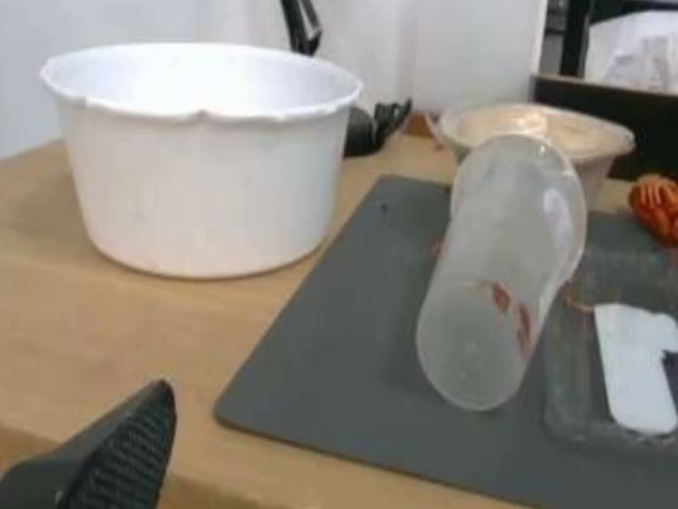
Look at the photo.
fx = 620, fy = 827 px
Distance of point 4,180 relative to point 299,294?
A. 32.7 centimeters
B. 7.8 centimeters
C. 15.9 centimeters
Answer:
A.
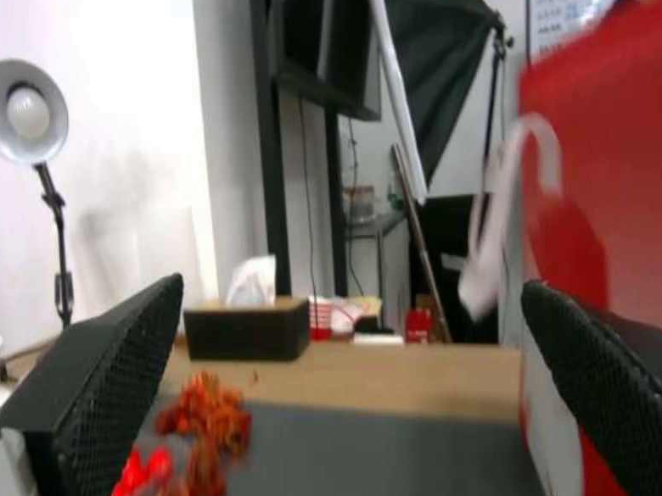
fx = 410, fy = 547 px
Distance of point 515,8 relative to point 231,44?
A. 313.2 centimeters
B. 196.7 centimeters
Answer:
B.
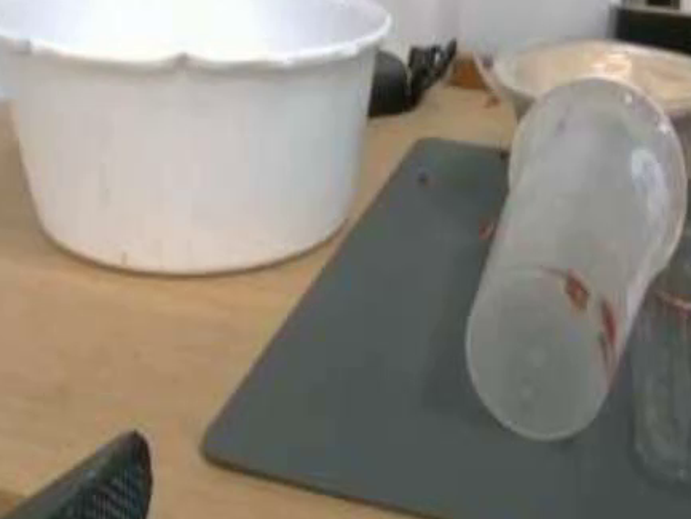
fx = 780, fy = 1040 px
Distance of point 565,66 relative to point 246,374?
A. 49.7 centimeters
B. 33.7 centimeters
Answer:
B.
